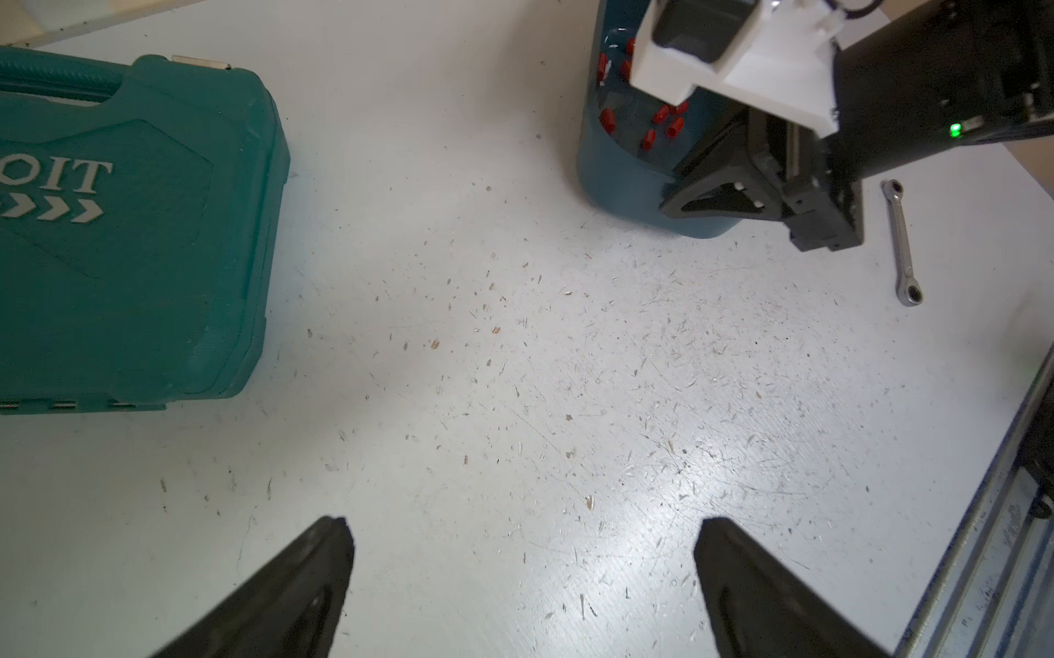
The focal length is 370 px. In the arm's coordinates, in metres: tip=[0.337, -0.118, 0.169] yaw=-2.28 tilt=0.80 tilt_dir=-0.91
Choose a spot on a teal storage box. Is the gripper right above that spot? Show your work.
Teal storage box: at (144, 165)
Going straight down, the gripper lands at: (479, 484)
Error right in the picture ≈ -0.191 m
Error up in the picture ≈ 0.159 m
Picture right, in the arm's axes = (cos(yaw), sin(yaw)) = (cos(-2.28), sin(-2.28)) = (-0.651, -0.759)
Picture up, in the arm's axes = (-sin(yaw), cos(yaw)) = (0.759, -0.651)
Move = error right × picture right + error up × picture up = -0.191 × (-0.651, -0.759) + 0.159 × (0.759, -0.651) = (0.245, 0.041) m
New position = tip + move = (0.337, -0.118) + (0.245, 0.041) = (0.582, -0.077) m
Distance to move = √(0.245² + 0.041²) = 0.248 m
Lined up (within 0.02 m)? 0.248 ≥ 0.02, so no
